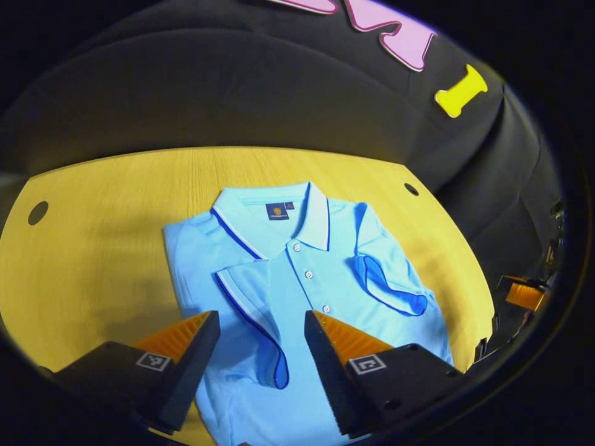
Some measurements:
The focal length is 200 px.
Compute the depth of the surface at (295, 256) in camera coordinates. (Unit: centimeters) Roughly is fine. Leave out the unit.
23
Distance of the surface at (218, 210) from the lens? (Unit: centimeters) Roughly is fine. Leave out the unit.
23
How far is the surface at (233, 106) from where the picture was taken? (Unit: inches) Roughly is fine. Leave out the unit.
9
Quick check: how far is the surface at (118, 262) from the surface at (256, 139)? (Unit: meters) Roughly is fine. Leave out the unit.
0.32
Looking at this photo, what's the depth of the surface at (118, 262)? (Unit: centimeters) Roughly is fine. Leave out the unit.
15
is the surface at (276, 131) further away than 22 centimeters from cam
yep
